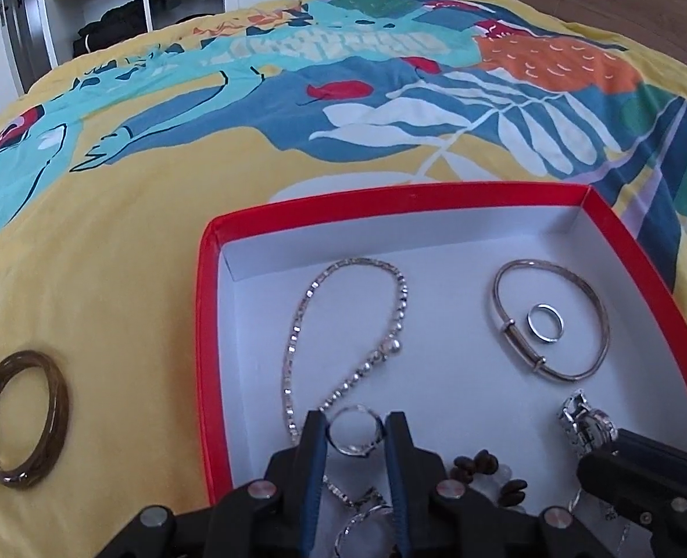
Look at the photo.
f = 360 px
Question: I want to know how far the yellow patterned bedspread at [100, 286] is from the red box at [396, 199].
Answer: About 158 mm.

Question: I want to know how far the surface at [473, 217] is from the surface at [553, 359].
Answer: About 79 mm.

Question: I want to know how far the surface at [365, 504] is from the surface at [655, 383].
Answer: About 154 mm.

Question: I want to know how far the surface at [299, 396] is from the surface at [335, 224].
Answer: About 75 mm.

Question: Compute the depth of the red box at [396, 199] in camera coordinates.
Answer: About 156 mm.

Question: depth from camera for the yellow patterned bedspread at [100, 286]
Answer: About 160 mm.

